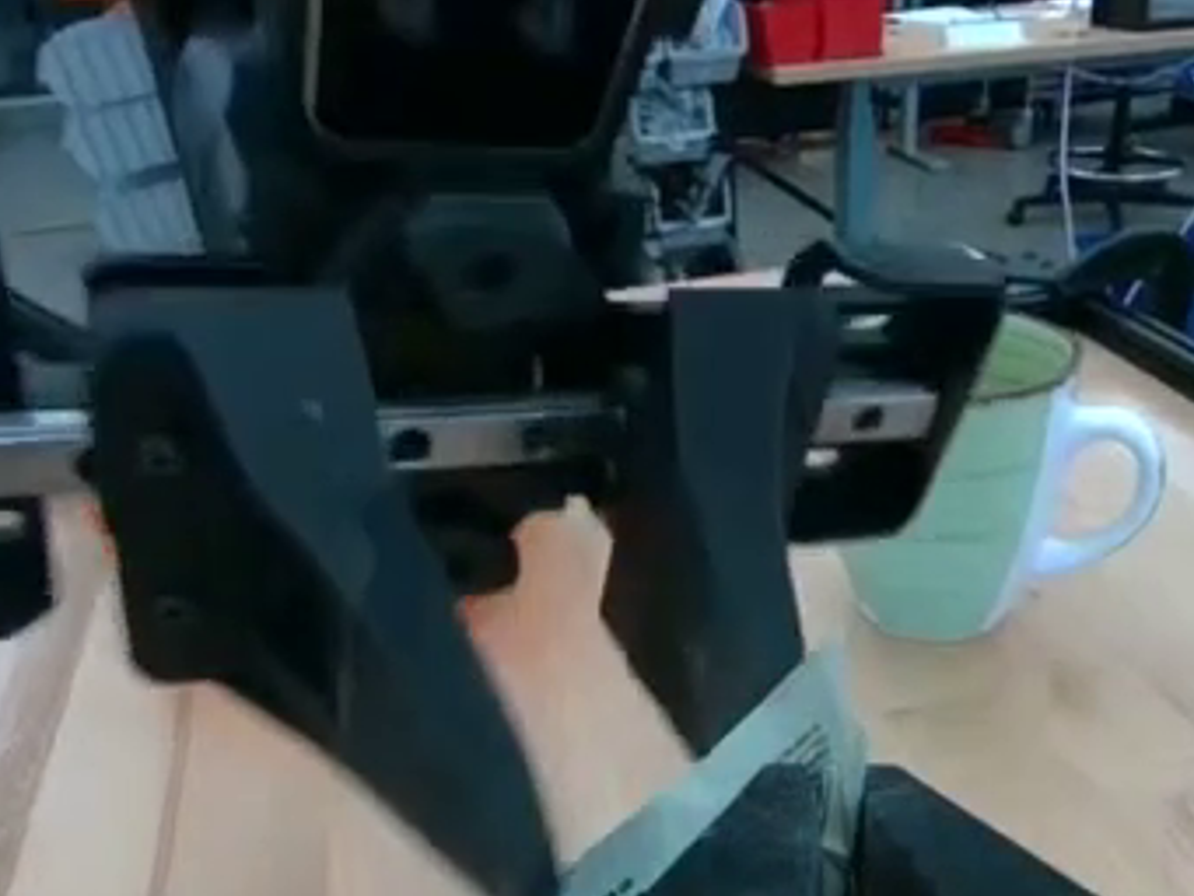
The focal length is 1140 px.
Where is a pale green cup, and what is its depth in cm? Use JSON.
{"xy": [940, 575], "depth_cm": 39.7}
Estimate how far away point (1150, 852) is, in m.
0.330
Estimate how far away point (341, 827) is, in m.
0.356
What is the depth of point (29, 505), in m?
0.161
